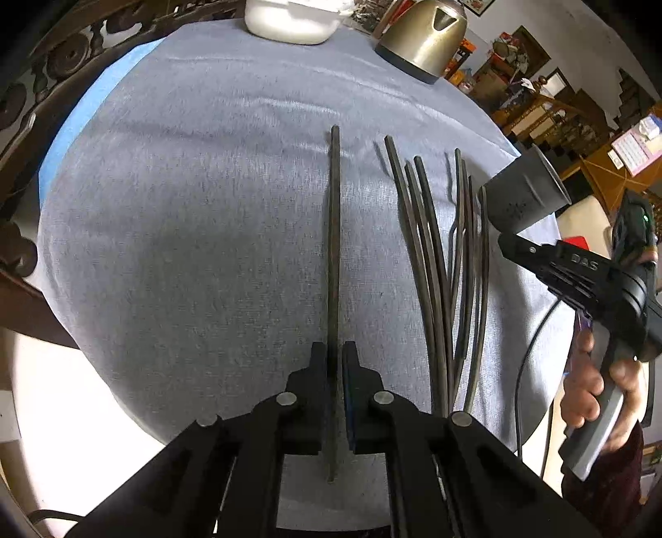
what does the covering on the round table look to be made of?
grey fabric

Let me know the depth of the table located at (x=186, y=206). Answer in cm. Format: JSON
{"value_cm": 12.6}

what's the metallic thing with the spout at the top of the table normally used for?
boiling water

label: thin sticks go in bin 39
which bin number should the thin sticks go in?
the thin sticks should go in bin 39.

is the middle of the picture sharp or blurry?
fairly sharp

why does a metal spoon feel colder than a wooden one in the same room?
metal conducts heat away from your hand faster than wood does.

